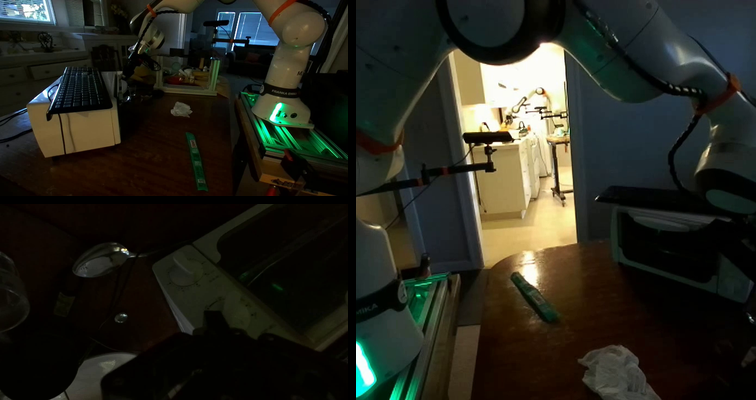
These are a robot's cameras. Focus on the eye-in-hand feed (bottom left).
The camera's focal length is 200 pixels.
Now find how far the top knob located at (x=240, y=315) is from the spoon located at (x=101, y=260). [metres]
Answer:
about 0.152 m
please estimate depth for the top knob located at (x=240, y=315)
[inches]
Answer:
about 7.1 in
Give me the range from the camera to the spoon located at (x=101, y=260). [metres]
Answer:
about 0.212 m
